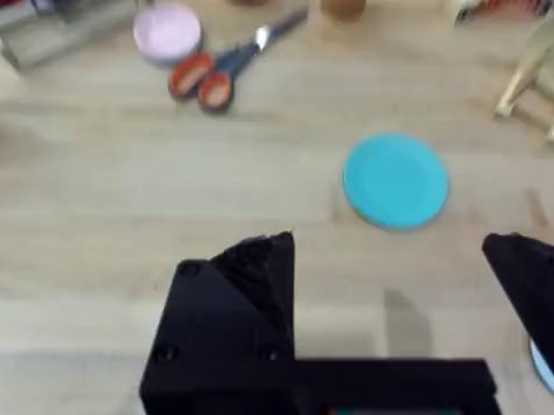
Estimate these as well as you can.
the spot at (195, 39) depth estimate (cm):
52.2
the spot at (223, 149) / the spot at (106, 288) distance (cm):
19.0
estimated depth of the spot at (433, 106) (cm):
50.2
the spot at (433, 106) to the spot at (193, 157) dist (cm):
29.1
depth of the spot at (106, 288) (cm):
42.1
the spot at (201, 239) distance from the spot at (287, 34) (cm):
29.0
